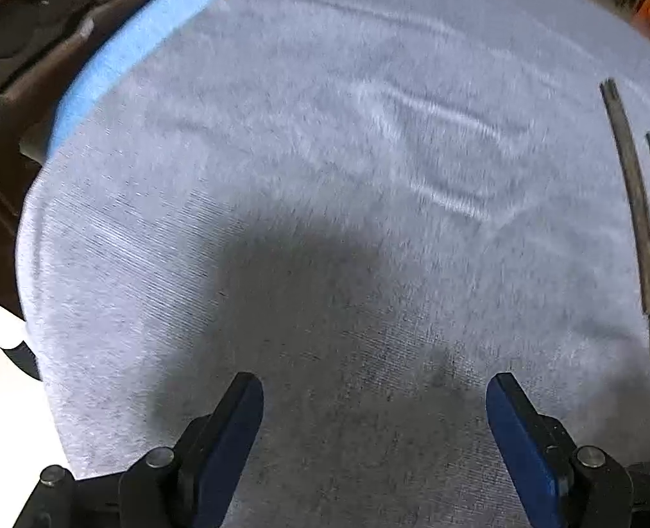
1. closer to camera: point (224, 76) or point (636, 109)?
Point (224, 76).
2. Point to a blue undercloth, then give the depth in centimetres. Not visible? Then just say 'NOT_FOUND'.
(147, 29), 24.5 cm
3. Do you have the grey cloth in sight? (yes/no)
Yes.
